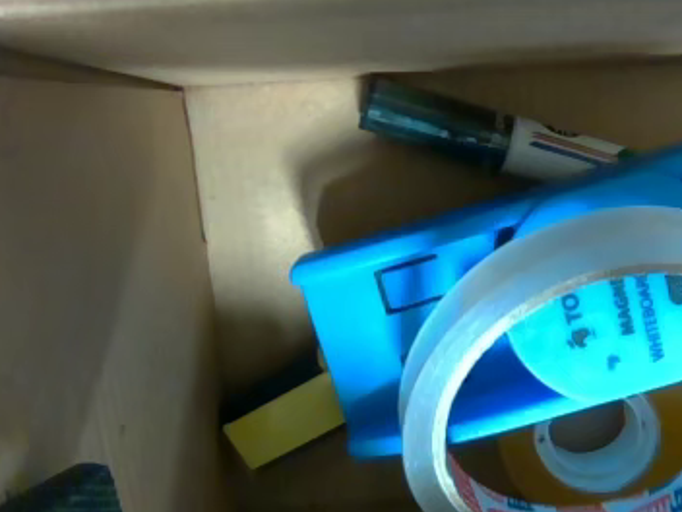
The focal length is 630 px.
Q: please estimate depth for the surface at (347, 152)
In millimetres, please.
A: 174 mm.
Q: How far is the surface at (413, 262) from where the picture was taken in millimetres?
A: 150 mm.
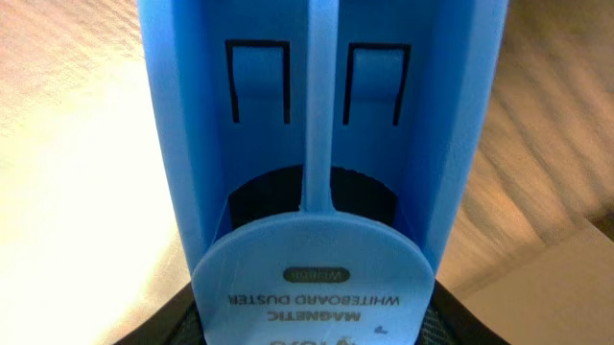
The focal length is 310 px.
Q: please estimate depth for the surface at (530, 323)
In millimetres, please.
A: 141 mm.
Q: How far is the surface at (495, 126) from where the picture was taken in millimetres?
A: 120 mm.
